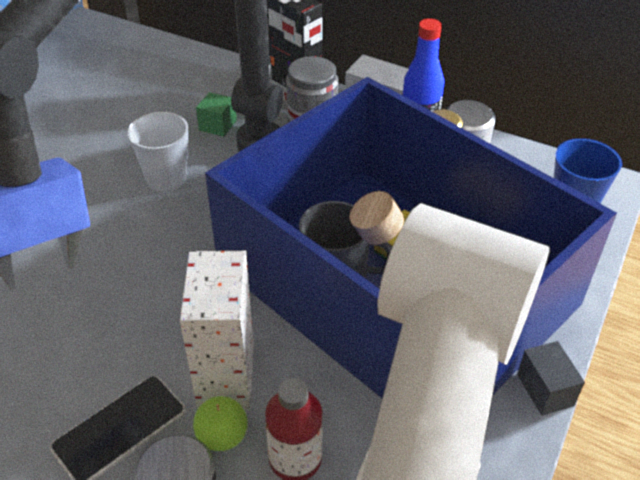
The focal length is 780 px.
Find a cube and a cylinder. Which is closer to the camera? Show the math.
Cube: pixel (215, 114), depth ≈ 126.1 cm
Cylinder: pixel (376, 218), depth ≈ 95.1 cm
Comparison: 95.1 < 126.1
Answer: cylinder
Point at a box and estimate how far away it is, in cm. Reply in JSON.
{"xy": [293, 35], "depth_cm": 124.7}
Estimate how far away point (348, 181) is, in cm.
120.8
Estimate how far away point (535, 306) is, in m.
0.870
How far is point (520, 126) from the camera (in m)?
1.514
